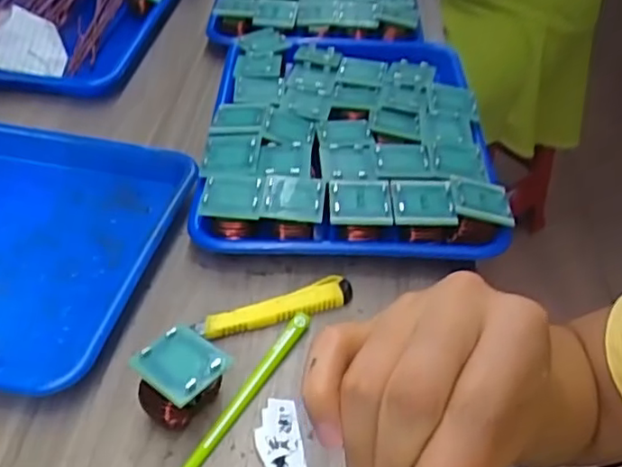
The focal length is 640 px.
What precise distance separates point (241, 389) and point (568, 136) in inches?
40.35

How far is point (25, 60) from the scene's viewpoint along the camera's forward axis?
0.660 metres

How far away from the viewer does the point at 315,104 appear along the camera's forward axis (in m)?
0.588

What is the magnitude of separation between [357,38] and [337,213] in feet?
1.044

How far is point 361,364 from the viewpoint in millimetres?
185

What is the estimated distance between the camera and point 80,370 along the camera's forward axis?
0.392m

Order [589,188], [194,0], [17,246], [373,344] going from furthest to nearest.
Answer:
[589,188] > [194,0] > [17,246] > [373,344]

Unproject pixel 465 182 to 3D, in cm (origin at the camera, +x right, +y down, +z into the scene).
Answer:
(12.0, -4.0, 49.7)

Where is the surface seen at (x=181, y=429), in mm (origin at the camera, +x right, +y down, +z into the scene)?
(-79, 120, 390)

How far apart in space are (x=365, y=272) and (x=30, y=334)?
9.67 inches

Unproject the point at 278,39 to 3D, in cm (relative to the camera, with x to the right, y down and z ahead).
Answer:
(-3.5, -20.8, 68.1)

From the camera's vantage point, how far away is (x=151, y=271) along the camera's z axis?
1.594 feet

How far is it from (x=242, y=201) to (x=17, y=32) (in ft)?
1.189

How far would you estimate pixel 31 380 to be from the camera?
1.262 ft

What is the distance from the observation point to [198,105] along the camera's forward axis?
0.742 metres

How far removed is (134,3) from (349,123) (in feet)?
1.359

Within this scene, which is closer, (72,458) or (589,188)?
(72,458)

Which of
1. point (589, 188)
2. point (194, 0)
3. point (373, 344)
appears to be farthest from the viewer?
point (589, 188)

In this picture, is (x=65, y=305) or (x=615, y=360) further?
(x=65, y=305)

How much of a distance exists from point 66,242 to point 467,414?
0.418m

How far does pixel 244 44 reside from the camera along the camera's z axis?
66.2 cm

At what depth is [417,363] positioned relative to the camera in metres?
0.180

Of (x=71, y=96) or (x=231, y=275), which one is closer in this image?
(x=231, y=275)
